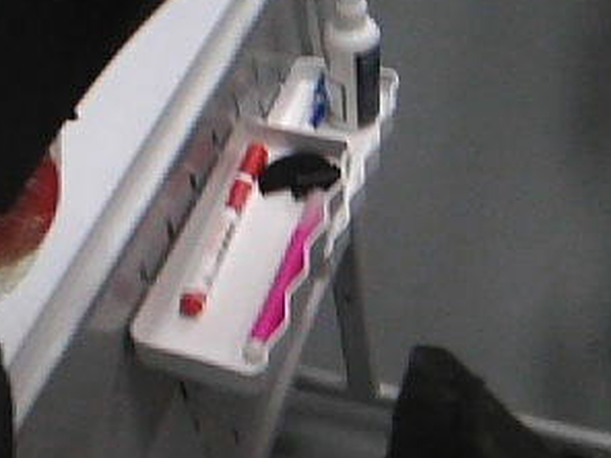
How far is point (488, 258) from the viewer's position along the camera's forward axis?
1478 mm

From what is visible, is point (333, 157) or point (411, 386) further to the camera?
point (333, 157)

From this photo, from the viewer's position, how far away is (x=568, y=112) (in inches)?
65.08

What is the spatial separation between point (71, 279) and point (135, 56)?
12.5 cm

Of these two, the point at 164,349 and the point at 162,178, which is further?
the point at 164,349

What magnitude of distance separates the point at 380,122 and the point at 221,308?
0.731 feet

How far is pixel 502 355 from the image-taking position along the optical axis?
1.370 meters

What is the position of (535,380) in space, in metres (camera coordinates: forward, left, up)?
(1.345, -0.285, -0.187)

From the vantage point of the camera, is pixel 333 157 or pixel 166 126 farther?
pixel 333 157

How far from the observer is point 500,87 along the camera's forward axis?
1704 millimetres

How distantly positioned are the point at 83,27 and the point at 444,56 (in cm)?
165.8

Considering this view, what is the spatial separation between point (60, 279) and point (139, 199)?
5.8 centimetres

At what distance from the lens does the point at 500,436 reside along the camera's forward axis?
9.7cm

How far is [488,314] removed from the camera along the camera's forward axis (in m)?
1.415

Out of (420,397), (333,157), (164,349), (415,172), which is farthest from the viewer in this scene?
(415,172)

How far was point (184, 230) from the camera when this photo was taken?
64.6 centimetres

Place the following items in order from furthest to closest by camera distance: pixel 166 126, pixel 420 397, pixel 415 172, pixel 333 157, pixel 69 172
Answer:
pixel 415 172 > pixel 333 157 > pixel 166 126 > pixel 69 172 > pixel 420 397

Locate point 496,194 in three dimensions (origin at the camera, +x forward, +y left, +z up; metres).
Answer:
(1.555, -0.282, 0.053)

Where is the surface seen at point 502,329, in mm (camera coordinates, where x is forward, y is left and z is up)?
(1399, -257, -129)

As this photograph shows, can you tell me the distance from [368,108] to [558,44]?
42.99 inches

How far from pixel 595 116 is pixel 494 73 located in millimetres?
179

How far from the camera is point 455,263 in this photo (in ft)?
4.846

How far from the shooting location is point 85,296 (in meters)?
0.436
